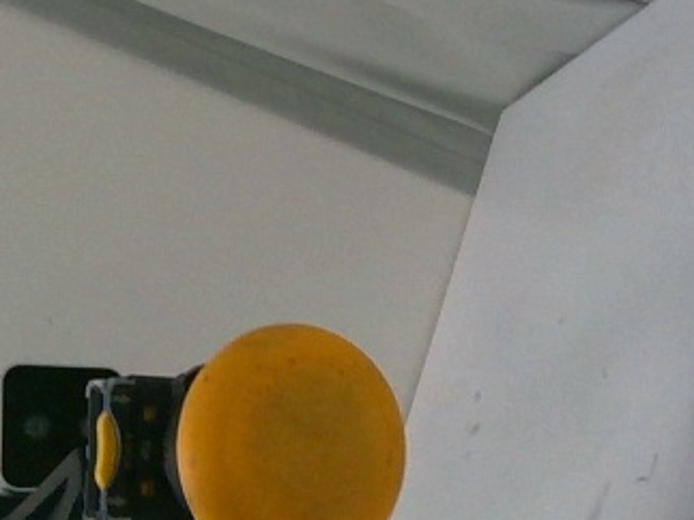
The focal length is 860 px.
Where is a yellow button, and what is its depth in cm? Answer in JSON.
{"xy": [291, 426], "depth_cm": 12.4}
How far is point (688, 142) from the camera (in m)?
0.512
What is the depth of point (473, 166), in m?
0.868
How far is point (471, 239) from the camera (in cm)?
82.6
